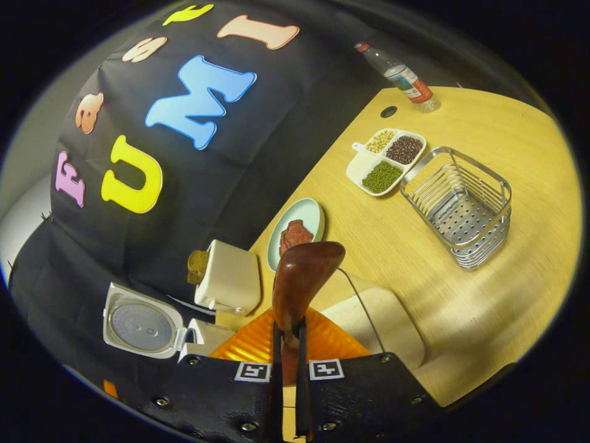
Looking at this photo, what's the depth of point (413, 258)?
About 235 millimeters.
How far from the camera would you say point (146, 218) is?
About 679 millimeters.
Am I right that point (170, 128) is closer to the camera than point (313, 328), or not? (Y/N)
N.
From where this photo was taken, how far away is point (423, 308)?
About 184 millimeters.
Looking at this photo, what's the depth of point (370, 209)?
About 354 millimeters.
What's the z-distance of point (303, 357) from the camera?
About 73 millimeters.
